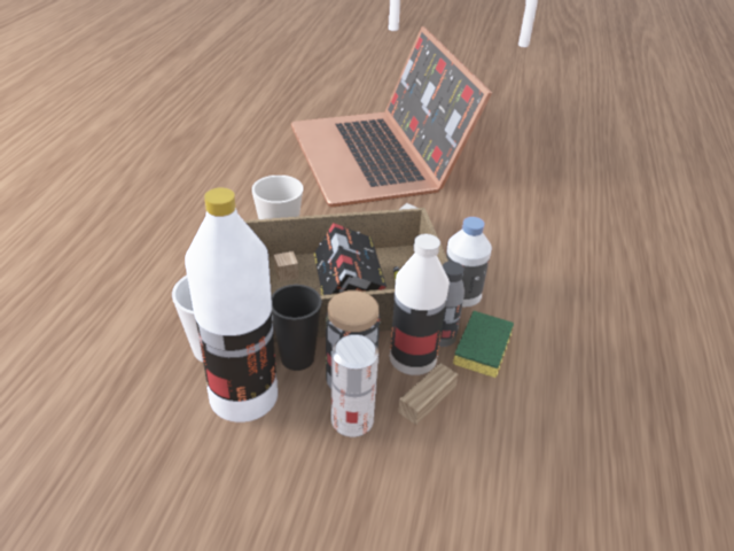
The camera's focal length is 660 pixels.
The range from the camera to the can at <353, 385> is 75 centimetres.
The range from the camera to the spot at pixel <715, 405> is 88 centimetres.
The range from the camera to the spot at pixel <154, 417> is 83 centimetres.
The range from the camera to the spot at pixel <268, 367> is 80 centimetres.
The range from the camera to the block at <286, 266> is 102 centimetres.
